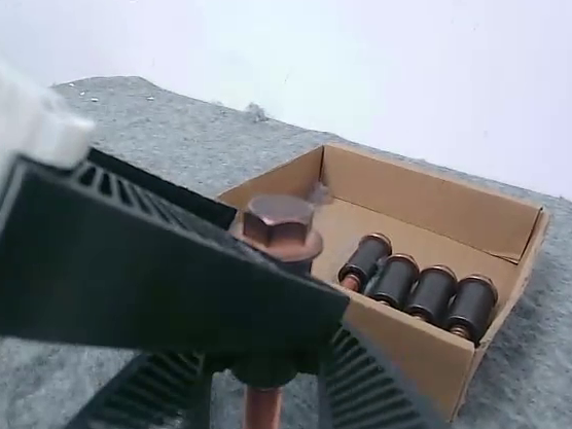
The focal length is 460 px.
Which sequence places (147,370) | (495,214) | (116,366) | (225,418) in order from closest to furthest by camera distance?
(147,370) → (225,418) → (116,366) → (495,214)

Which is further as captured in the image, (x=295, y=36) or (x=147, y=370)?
(x=295, y=36)

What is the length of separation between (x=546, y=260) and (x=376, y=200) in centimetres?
11.5

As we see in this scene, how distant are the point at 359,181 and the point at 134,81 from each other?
0.462 metres

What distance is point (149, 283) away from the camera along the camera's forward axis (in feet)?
0.250

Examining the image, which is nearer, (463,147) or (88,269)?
(88,269)

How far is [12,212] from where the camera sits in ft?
0.200

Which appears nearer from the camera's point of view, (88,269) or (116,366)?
(88,269)

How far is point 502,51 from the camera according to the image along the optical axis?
14.92 inches

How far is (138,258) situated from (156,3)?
0.601 metres

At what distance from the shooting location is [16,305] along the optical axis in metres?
0.063

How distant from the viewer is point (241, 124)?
51.7cm

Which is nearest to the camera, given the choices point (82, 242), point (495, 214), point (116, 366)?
point (82, 242)

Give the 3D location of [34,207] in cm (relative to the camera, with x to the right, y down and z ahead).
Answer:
(-3.3, -0.1, 6.2)

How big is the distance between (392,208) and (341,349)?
0.231 meters

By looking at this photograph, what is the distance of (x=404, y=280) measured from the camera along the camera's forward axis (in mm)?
236

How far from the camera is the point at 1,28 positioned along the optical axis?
32.83 inches

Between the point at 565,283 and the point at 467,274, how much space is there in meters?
0.059

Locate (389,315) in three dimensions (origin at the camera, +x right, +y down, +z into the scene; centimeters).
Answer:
(3.9, 3.8, 17.5)

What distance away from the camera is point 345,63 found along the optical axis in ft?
1.525

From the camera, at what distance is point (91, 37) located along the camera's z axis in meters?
0.691

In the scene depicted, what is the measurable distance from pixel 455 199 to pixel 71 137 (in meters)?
0.268

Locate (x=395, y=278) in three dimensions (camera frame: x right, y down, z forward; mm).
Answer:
(56, 33, 236)
